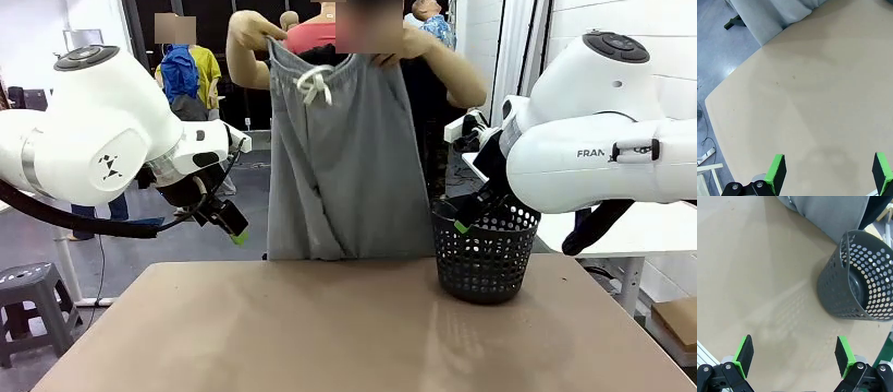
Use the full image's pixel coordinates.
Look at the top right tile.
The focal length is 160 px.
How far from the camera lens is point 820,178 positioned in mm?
403

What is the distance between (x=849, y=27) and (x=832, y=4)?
127mm

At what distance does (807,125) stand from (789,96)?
10.2cm

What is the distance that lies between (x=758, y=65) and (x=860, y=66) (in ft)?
1.11

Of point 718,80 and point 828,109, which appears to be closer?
point 828,109

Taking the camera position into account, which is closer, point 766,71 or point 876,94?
point 876,94

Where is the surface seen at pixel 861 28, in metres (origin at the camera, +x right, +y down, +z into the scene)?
(0.208, -0.221, 0.456)

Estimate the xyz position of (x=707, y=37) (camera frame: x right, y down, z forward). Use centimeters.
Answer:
(-135.3, -93.6, 216.7)

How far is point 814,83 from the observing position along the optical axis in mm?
472

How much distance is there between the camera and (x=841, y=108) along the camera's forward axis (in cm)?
42.7

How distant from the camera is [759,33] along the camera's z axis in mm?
525

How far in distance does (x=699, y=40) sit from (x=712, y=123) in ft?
7.56

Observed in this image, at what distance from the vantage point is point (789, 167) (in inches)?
17.32

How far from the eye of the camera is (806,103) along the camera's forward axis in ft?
1.53

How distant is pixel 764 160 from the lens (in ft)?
1.55

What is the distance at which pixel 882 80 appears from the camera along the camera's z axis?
40.2 centimetres

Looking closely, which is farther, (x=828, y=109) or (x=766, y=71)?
(x=766, y=71)
